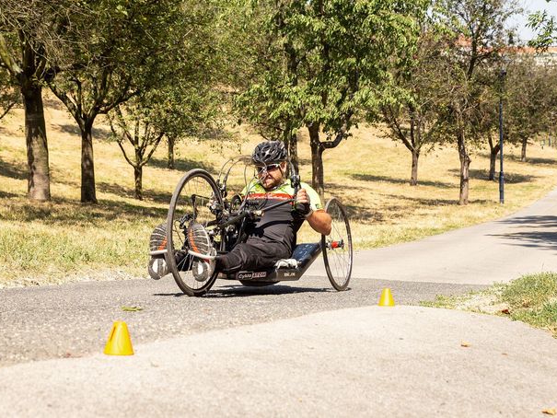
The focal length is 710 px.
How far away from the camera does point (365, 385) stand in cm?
475

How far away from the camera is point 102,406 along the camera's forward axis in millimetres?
3828

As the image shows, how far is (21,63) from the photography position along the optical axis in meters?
25.8

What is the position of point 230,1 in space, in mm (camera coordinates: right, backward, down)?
(-2014, -29824, -8734)

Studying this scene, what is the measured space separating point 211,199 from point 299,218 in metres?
1.19

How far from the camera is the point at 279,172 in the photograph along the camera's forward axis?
8.80 meters

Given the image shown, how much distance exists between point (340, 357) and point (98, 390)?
1998 millimetres

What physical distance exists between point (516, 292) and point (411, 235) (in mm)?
17527

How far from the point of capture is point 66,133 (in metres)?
59.8

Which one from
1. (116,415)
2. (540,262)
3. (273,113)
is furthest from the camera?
(273,113)

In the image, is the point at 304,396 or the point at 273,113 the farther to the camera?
the point at 273,113

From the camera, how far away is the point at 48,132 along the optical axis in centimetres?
5984

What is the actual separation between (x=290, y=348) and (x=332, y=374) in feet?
2.16

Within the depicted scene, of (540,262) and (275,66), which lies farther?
(275,66)

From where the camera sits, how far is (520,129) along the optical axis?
222 feet

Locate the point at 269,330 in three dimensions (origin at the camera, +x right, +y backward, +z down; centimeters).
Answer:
(-8, -613, 105)

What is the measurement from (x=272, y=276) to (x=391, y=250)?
45.9 feet

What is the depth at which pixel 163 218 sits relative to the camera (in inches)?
1079

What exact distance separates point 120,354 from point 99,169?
45.1m

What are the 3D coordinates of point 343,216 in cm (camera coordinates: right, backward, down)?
(95, -1035, 11)

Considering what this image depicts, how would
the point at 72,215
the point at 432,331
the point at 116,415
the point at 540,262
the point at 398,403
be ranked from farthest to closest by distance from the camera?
the point at 72,215 → the point at 540,262 → the point at 432,331 → the point at 398,403 → the point at 116,415

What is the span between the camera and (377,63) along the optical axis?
30.1m

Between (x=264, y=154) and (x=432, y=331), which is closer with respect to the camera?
(x=432, y=331)
